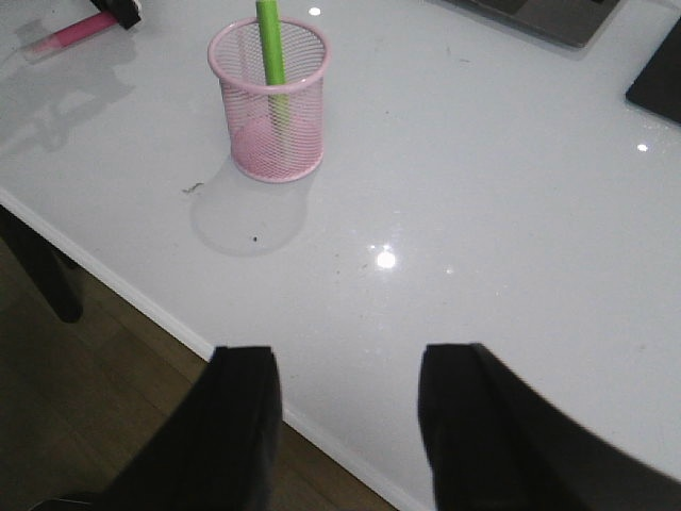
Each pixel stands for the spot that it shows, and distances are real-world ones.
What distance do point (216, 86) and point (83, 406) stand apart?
2.963 ft

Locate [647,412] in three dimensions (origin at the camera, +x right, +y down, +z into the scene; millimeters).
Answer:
(200, 109, 340)

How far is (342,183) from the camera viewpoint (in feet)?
1.454

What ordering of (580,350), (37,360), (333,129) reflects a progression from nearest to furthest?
(580,350)
(333,129)
(37,360)

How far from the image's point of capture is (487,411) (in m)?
0.089

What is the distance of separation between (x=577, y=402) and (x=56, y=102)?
1.629 feet

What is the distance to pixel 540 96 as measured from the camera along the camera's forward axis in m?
0.514

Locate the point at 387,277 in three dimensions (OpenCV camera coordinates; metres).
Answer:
(0.038, 0.026, 0.392)

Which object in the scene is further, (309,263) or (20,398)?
(20,398)

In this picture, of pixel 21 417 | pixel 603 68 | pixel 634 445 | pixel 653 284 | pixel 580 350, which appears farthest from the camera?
pixel 21 417

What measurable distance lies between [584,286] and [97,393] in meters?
1.071

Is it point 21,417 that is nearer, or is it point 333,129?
point 333,129

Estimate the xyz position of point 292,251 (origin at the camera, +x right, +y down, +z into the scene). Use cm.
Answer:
(-3.5, 0.7, 40.2)

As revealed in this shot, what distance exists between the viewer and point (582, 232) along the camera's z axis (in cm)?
42.1

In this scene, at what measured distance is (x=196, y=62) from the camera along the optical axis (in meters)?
0.528

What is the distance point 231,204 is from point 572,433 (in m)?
0.373

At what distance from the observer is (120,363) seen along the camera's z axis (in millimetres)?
1185

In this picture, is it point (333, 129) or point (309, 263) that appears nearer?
point (309, 263)

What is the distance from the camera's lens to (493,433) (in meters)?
0.084

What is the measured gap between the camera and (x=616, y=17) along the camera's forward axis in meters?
0.595

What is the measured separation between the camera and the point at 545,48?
558mm

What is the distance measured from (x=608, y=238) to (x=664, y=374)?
0.111 meters

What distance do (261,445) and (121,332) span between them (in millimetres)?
1253
